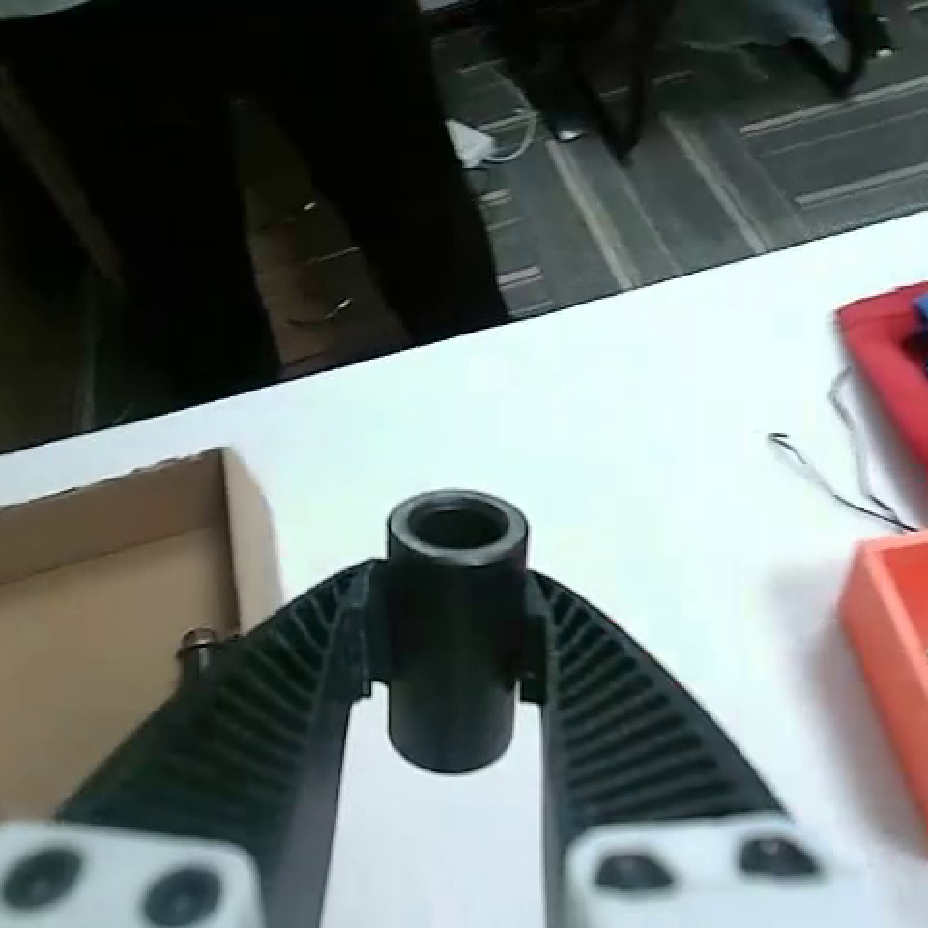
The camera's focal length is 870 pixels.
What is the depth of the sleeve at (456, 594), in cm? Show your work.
True span: about 4.6 cm
Opposite edges: (450, 774), (461, 492)
Span in the image = sqrt((461 - 450)^2 + (774 - 492)^2) = 282 px
Distance = focal length * true span / span in the image = 870 * 4.6 / 282 = 14.2 cm
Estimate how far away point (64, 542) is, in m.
0.411
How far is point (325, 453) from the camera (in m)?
0.439
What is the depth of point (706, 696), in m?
0.336
